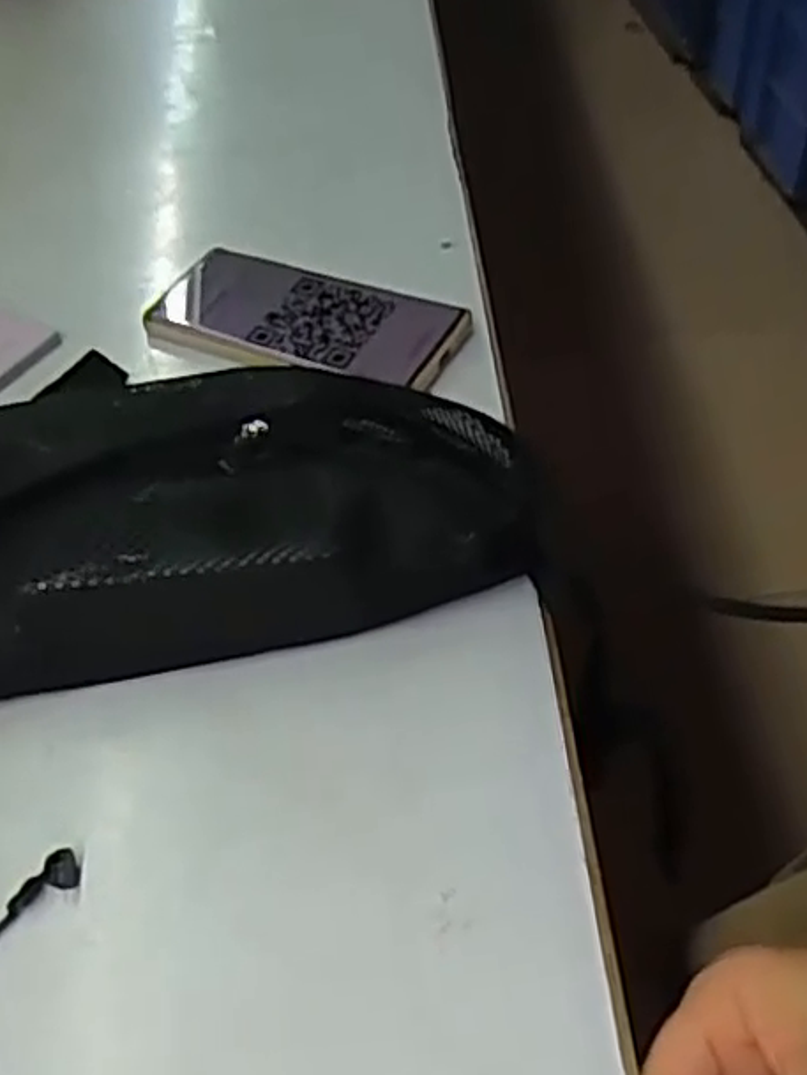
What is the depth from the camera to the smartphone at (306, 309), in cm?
56.3
